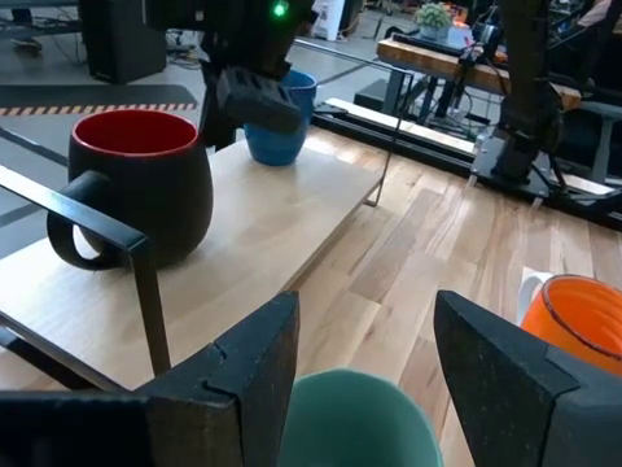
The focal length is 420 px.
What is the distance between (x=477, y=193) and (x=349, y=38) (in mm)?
4993

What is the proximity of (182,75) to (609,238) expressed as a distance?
3.634 metres

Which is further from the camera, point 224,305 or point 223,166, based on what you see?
point 223,166

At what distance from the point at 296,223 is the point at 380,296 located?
115 millimetres

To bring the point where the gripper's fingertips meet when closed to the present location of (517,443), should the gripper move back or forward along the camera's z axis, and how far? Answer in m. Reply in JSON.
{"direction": "back", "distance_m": 0.042}

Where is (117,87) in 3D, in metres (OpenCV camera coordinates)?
(-1.444, -1.091, 3.219)

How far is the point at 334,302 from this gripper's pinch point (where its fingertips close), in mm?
309

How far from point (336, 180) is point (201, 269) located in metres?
0.228

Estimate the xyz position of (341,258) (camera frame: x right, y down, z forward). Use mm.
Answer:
(35, 29, 473)

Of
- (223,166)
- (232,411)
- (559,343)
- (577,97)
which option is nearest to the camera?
(232,411)

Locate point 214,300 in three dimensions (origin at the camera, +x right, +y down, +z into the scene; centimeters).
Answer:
(-7.5, 5.2, 33.3)

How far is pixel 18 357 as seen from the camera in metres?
0.326

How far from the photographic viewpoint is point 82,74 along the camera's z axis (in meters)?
3.312

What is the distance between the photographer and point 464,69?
1.645m

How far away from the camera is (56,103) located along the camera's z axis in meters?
2.843

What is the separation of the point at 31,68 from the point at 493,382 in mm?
4049

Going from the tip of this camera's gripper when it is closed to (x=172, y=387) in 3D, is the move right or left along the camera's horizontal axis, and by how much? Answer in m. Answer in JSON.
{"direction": "left", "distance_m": 0.036}

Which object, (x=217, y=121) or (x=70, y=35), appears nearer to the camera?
(x=217, y=121)

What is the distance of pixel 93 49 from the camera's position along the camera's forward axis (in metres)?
3.200

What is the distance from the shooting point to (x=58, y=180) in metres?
2.088

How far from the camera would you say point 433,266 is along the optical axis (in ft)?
1.592

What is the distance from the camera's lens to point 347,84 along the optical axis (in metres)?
3.668

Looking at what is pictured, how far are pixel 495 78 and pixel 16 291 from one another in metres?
1.723

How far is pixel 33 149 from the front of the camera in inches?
91.24

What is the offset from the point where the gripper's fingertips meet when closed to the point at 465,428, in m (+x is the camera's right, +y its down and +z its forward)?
(0.016, 0.021, -0.023)

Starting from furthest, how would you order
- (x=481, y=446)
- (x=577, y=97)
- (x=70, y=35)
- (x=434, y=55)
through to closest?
(x=70, y=35) > (x=434, y=55) > (x=577, y=97) > (x=481, y=446)

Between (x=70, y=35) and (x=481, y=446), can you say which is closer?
(x=481, y=446)
